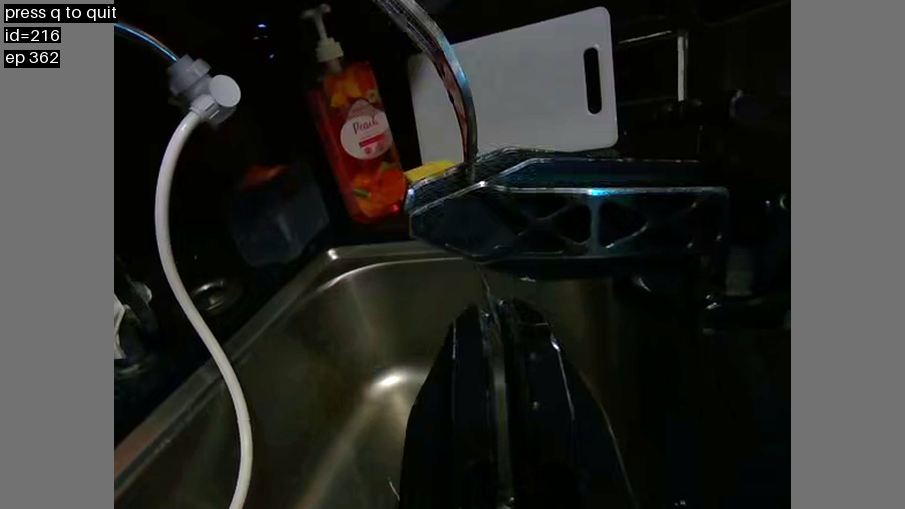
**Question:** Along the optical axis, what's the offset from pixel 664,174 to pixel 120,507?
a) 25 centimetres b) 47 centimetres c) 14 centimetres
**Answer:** a)

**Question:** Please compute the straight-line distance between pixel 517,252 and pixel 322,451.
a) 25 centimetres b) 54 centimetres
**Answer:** b)

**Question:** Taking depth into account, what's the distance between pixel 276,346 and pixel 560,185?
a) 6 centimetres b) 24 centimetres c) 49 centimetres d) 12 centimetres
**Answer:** c)

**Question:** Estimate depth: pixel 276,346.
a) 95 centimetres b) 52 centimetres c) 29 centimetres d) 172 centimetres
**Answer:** b)

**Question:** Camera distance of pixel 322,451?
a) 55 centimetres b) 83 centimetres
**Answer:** a)

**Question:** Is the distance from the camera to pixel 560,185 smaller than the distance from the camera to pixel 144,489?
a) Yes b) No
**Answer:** a)

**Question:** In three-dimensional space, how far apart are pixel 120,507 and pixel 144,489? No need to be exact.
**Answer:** 2 centimetres

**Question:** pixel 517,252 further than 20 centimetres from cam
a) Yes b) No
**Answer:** b)

